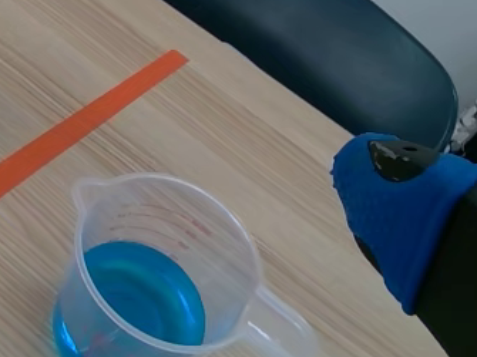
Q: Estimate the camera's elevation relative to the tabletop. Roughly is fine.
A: About 29 cm.
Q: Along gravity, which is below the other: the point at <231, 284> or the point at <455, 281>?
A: The point at <231, 284>.
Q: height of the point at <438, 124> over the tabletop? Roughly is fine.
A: About 3 cm.
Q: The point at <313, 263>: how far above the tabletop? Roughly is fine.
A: About 0 cm.
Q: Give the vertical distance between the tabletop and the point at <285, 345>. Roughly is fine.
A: About 8 cm.
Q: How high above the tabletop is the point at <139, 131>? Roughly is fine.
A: About 0 cm.
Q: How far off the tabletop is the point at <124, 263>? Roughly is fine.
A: About 3 cm.
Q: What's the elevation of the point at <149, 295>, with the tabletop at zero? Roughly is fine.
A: About 2 cm.
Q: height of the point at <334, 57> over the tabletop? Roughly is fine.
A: About 2 cm.
